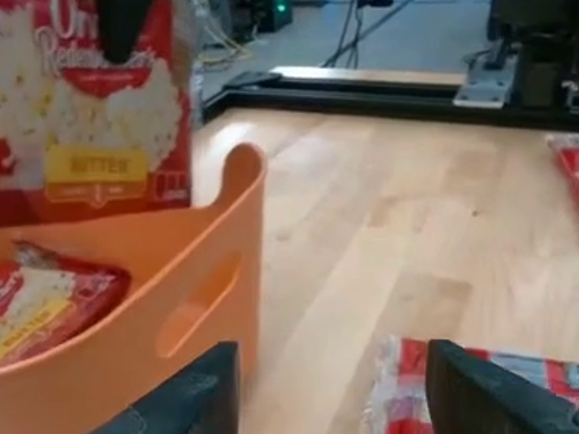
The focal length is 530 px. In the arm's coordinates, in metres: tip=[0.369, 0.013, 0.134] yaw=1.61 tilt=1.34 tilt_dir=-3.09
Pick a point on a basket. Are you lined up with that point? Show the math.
Basket: pixel (7, 387)
Spot straight below the gripper: below the image
Gap right in the image ≈ -0.093 m
Gap up in the image ≈ 0.028 m
Image right, in the arm's axes = (cos(yaw), sin(yaw)) = (cos(1.61), sin(1.61)) = (-0.039, 0.999)
Image up, in the arm's axes = (-sin(yaw), cos(yaw)) = (-0.999, -0.039)
Move = gap right × image right + gap up × image up = -0.093 × (-0.039, 0.999) + 0.028 × (-0.999, -0.039) = (-0.024, -0.094) m
New position = tip + move = (0.369, 0.013) + (-0.024, -0.094) = (0.345, -0.081) m
Length of the move = √((-0.024)² + (-0.094)²) = 0.097 m
Lined up (within 0.02 m)? 0.097 ≥ 0.02, so no
